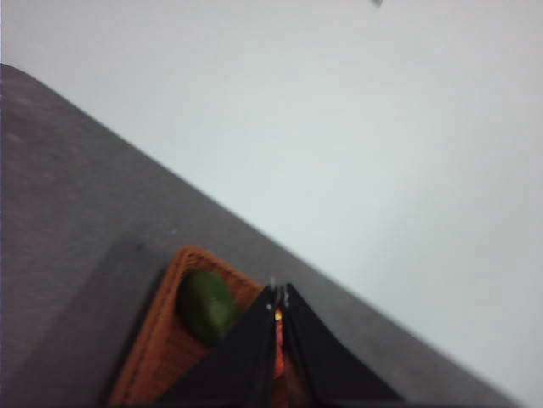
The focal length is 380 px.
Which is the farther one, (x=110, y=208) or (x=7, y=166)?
(x=110, y=208)

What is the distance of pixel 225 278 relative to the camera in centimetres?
47.0

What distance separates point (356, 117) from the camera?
2.341 ft

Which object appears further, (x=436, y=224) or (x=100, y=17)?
(x=436, y=224)

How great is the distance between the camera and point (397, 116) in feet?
2.35

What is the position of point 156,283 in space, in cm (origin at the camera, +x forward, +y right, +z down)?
(46.3, -15.1, 9.6)

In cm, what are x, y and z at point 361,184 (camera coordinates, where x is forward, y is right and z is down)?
(76.6, 15.6, -3.9)

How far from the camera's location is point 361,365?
0.08 m

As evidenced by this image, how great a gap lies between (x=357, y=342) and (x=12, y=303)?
544mm

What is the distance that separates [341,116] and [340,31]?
142 millimetres

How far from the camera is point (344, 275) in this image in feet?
2.81

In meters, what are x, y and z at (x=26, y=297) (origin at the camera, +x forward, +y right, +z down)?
(0.337, -0.223, 0.082)

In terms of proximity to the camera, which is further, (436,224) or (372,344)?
(436,224)

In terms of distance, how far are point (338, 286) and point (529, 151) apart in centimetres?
46.6

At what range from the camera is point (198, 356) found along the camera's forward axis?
1.317 feet

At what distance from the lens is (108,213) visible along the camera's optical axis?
0.51 m

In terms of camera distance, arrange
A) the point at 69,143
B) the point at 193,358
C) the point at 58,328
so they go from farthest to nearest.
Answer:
the point at 69,143 → the point at 193,358 → the point at 58,328

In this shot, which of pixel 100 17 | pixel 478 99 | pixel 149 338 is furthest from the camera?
pixel 478 99

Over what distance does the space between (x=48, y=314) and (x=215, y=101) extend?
1.511ft

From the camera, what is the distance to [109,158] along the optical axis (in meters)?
0.62

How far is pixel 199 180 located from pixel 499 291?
70.8 cm

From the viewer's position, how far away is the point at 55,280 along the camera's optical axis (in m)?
0.37

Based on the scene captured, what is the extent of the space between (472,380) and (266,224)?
0.63m
